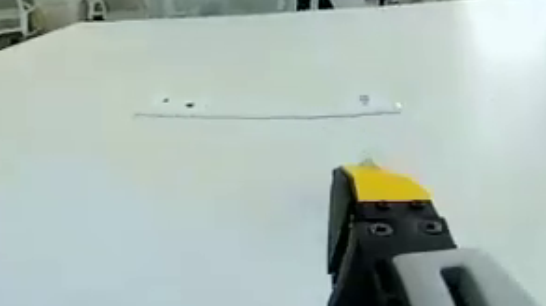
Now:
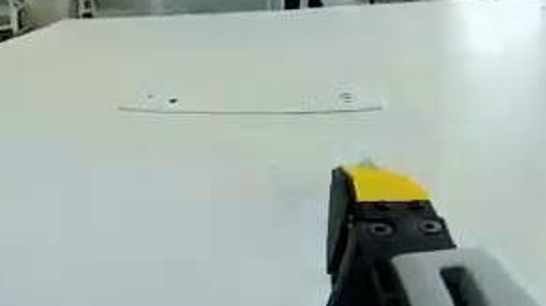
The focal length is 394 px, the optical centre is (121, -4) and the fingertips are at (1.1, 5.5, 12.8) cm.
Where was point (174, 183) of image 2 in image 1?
[189, 191]
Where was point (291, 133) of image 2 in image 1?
[306, 139]
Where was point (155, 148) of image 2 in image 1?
[169, 154]
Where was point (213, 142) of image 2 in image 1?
[228, 148]
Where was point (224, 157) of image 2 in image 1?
[239, 164]
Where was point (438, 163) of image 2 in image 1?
[449, 167]
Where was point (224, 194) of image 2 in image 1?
[240, 202]
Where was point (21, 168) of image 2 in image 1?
[33, 176]
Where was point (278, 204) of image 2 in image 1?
[295, 211]
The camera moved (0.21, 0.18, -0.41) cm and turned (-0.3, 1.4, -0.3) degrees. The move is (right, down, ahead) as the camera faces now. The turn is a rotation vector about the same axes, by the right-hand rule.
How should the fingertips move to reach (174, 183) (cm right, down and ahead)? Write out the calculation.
In image 1: (189, 191)
Lens distortion: too large to triangulate
Depth by eye ≈ 28.0 cm
Right of the camera ≈ 4.1 cm
Down from the camera ≈ 14.6 cm
Offset = (right, down, depth) - fingertips = (4.1, 14.6, 28.0) - (1.1, 5.5, 12.8) = (3.0, 9.1, 15.2) cm
Between the fingers? no
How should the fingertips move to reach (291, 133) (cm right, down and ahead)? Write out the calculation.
In image 1: (306, 139)
Lens distortion: too large to triangulate
Depth by eye ≈ 32.7 cm
Right of the camera ≈ 15.8 cm
Down from the camera ≈ 12.8 cm
Offset = (right, down, depth) - fingertips = (15.8, 12.8, 32.7) - (1.1, 5.5, 12.8) = (14.7, 7.3, 19.9) cm
Between the fingers? no
